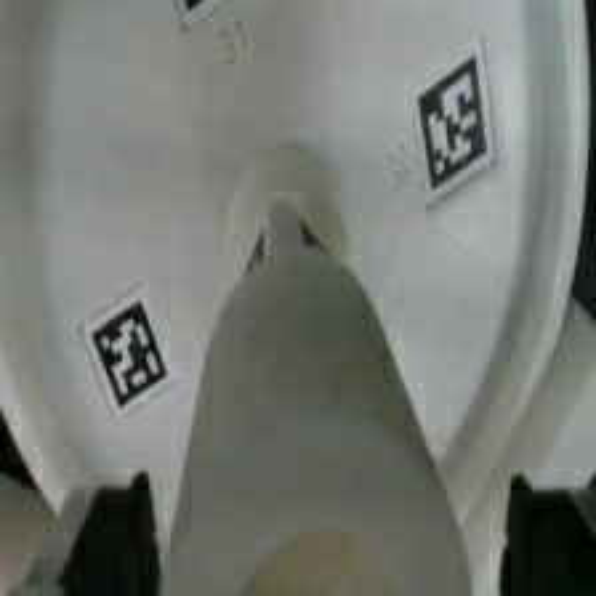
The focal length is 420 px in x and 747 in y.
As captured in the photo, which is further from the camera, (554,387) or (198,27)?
(554,387)

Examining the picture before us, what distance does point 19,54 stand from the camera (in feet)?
0.405

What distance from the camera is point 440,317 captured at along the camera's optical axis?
16.1 cm

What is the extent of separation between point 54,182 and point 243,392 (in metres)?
0.110

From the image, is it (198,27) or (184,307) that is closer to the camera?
(198,27)

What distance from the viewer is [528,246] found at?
0.506 feet

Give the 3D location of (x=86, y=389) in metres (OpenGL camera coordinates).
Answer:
(-0.079, -0.020, -0.155)

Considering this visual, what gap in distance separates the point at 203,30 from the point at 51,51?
0.045m

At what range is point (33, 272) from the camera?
0.142m

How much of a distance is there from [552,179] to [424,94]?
4.8 cm

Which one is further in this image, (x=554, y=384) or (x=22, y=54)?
(x=554, y=384)

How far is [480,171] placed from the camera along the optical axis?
0.147 meters

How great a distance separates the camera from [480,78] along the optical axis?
13.9cm

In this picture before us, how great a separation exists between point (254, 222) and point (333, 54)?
0.039 meters

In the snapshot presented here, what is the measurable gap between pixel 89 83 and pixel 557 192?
154mm

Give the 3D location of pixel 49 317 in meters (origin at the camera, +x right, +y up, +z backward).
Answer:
(-0.088, -0.005, -0.147)

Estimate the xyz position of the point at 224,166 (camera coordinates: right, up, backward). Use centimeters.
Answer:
(-2.6, 2.4, -13.9)

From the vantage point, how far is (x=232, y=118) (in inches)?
5.34

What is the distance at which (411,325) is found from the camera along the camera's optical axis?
0.161 metres

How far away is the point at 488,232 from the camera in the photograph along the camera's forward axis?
15.3 centimetres

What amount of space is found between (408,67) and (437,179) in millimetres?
25
